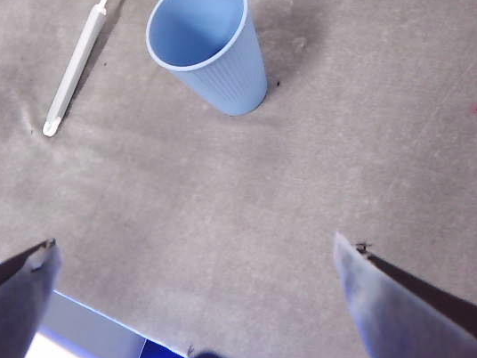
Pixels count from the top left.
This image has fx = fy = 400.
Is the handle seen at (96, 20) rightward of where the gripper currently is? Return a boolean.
false
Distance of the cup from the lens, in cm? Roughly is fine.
36 centimetres
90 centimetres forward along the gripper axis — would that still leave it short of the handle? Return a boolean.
false
